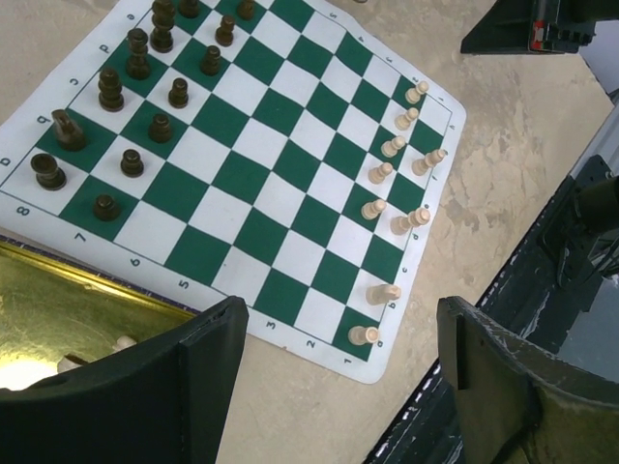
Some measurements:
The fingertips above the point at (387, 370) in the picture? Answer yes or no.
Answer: Yes.
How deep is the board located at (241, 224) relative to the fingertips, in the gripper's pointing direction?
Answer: 0.152m.
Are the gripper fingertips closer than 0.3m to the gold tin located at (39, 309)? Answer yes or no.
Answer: Yes.
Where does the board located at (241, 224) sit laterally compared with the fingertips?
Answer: Left by 0.095m.
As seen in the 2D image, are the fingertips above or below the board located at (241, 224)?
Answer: Below.
